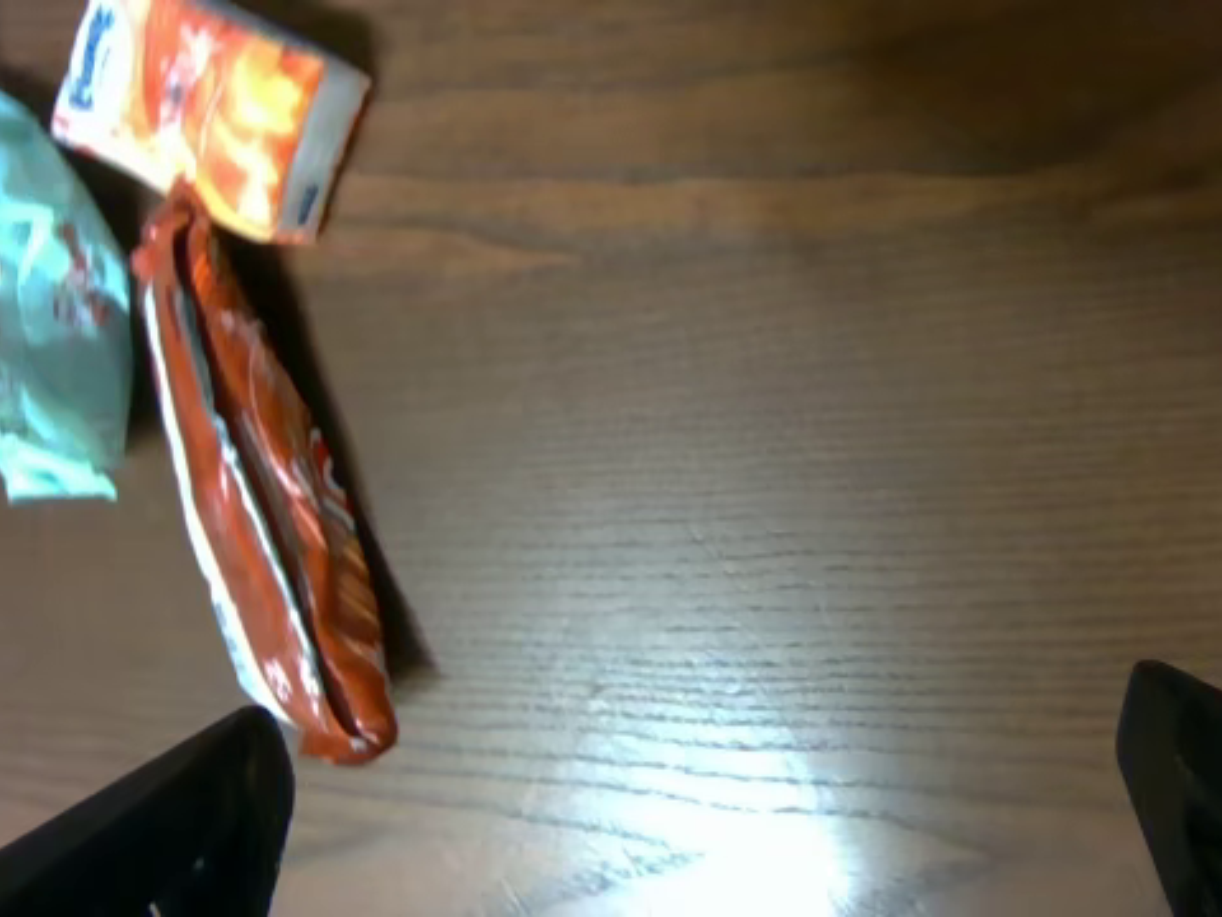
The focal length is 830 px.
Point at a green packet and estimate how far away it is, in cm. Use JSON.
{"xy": [19, 281], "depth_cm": 23.4}
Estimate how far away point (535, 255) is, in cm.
23.9
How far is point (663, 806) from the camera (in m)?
0.25
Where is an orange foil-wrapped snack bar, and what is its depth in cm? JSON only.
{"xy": [263, 497], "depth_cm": 23.5}
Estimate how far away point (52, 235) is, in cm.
22.9
